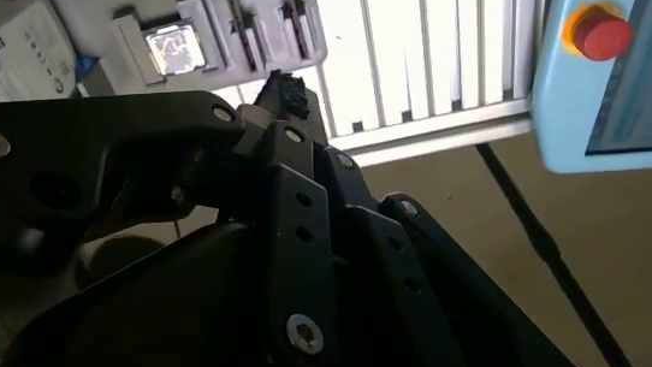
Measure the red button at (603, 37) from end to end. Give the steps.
Physical span ≈ 3.2 cm
Opposite edges: (578, 24), (626, 49)
Span in the image = √((626 − 578)² + (49 − 24)²) = 54 px
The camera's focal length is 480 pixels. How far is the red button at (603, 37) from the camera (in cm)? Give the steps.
Depth = focal length × physical span / span in the image = 480 × 3.2 / 54 = 28.4 cm
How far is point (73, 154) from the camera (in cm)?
7.7
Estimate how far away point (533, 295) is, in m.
1.71
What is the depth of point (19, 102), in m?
0.08
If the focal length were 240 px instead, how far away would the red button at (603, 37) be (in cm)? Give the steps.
Depth = focal length × physical span / span in the image = 240 × 3.2 / 54 = 14.2 cm
